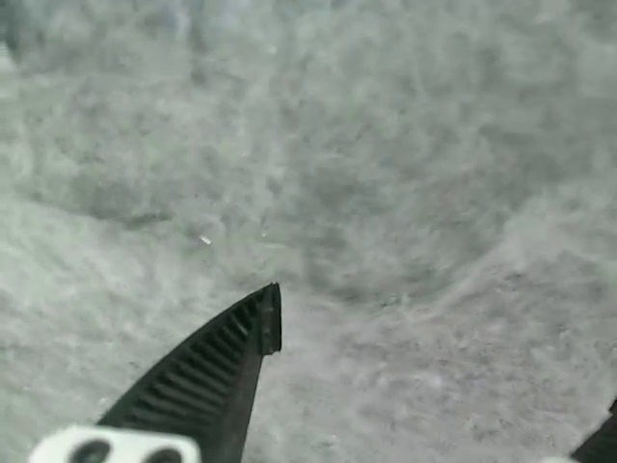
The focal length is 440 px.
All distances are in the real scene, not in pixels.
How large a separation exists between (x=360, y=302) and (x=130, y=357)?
9.6cm

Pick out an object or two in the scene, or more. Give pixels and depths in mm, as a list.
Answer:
- mat (386,145): 134 mm

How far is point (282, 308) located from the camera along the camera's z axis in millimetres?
163

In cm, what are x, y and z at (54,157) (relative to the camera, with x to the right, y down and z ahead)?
(-8.0, -2.2, 14.0)

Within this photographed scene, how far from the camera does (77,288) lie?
0.163 metres

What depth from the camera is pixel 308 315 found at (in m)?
0.165

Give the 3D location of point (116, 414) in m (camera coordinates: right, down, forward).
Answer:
(-0.034, 0.034, 0.080)

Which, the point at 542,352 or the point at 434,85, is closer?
the point at 434,85

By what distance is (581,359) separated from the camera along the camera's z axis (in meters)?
0.167

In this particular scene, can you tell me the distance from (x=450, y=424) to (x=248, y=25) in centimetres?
17.2

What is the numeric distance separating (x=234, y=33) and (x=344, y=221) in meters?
0.066

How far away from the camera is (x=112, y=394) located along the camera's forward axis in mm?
188

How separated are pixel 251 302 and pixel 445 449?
5.13 inches

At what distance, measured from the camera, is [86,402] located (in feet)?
0.625

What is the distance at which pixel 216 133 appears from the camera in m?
0.134

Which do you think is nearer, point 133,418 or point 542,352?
point 133,418

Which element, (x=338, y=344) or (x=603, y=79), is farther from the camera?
(x=338, y=344)

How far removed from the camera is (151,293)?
0.163 metres
